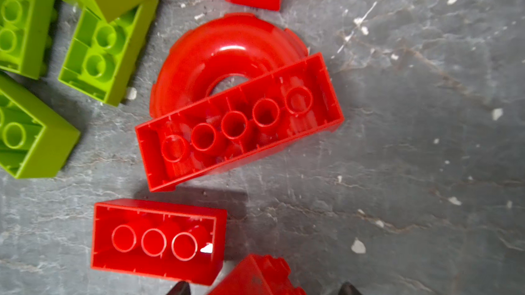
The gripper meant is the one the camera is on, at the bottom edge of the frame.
Operator: Lateral shift needed to align the end effector with the arch at pixel (229, 48)? Report lengths in centimetres.
Robot: 2 cm to the left.
Operator: I want to know the distance between the gripper fingertips and the long upturned brick at pixel (238, 121). Report lengths in centimetres.
Robot: 8 cm.
Operator: According to the camera on the gripper, do we move up or down to point at the arch at pixel (229, 48)?
Robot: Up.
Operator: What depth does the camera see the arch at pixel (229, 48) at? Report lengths in centimetres.
Robot: 11 cm.
